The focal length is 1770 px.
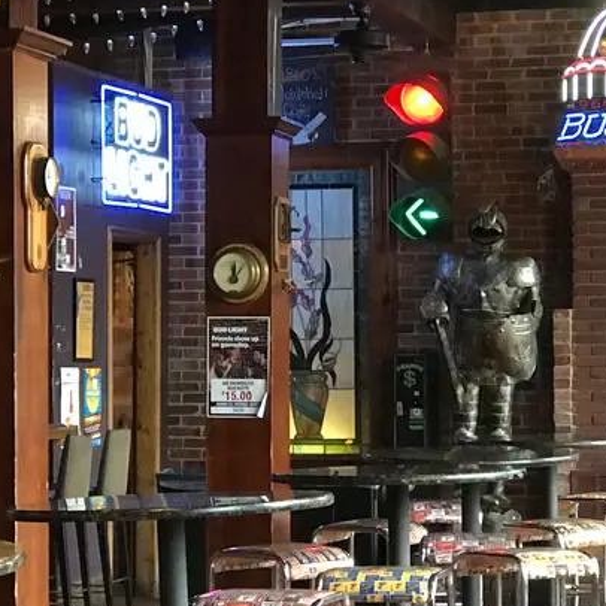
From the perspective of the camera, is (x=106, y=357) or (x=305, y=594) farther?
(x=106, y=357)

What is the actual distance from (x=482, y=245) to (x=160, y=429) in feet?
8.90

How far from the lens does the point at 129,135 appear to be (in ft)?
33.8

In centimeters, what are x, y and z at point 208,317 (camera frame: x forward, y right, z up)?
(735, -39, -6)

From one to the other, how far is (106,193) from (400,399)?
6.97ft

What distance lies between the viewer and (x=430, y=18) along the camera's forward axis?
32.4 feet

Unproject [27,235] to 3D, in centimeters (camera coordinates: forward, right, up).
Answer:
(521, -80, 20)

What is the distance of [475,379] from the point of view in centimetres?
942

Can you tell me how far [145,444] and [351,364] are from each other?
1.35 metres

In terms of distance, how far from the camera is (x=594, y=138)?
9.77 m

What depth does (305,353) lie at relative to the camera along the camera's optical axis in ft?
36.3

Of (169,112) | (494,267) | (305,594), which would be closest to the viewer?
(305,594)

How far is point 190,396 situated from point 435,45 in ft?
8.78

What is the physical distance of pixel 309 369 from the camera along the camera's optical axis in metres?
11.0

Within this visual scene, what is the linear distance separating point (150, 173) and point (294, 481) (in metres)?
5.39

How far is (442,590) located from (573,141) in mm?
3148

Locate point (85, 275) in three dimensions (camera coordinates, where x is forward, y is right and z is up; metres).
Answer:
(9.88, -1.20, 0.15)

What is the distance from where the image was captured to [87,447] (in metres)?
7.98

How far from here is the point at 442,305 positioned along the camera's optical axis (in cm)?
932

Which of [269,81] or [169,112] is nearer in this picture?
[269,81]

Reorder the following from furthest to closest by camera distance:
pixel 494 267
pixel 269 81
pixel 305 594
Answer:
pixel 494 267 → pixel 269 81 → pixel 305 594

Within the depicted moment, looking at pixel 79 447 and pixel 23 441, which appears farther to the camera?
pixel 79 447

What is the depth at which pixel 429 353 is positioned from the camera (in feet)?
34.9
